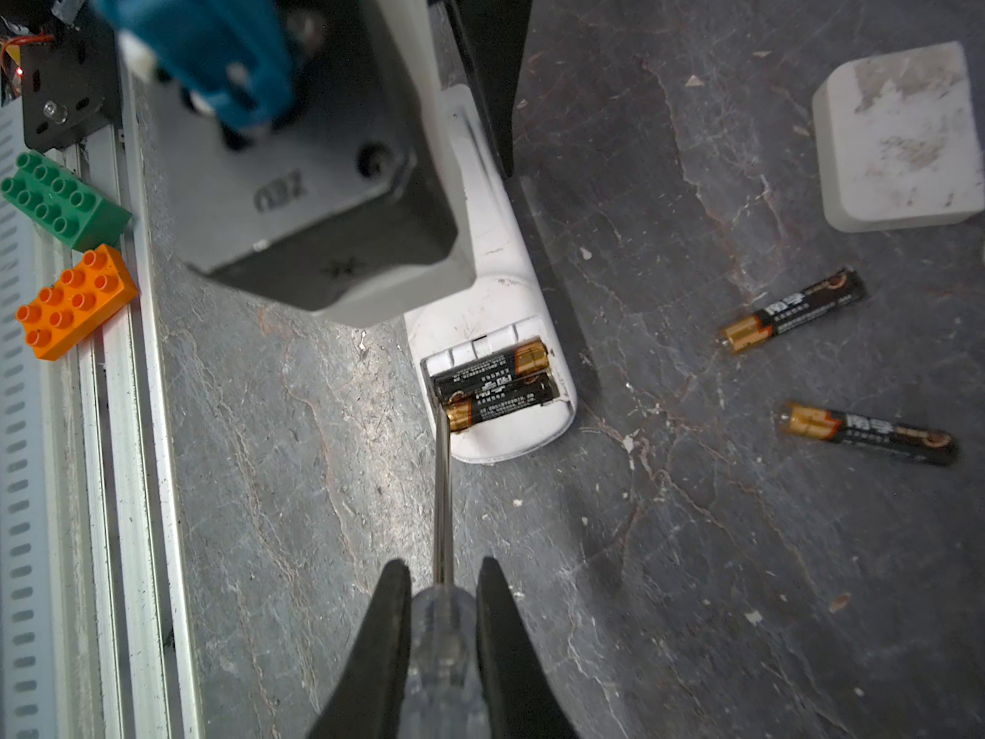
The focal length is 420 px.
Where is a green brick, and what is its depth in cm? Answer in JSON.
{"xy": [64, 208], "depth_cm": 23.3}
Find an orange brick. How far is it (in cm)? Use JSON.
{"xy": [77, 300], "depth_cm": 22.9}
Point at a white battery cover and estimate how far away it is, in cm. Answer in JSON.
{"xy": [899, 137], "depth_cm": 13.5}
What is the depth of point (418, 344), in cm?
16.3
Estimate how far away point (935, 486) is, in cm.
13.1
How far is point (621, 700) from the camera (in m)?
0.147
